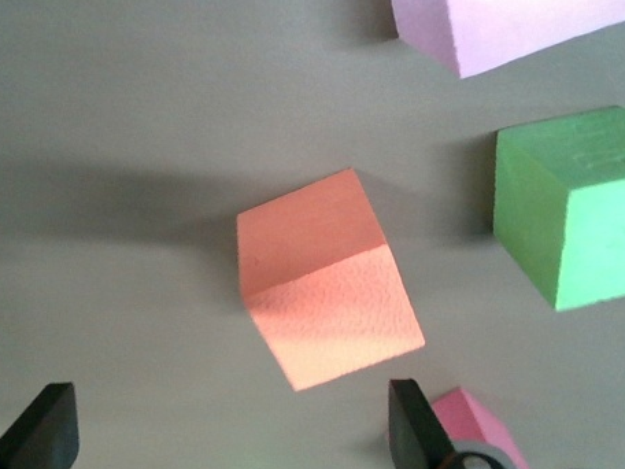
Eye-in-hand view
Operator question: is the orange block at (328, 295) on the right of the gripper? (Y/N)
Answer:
Y
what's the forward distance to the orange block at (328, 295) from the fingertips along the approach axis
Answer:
0.05 meters
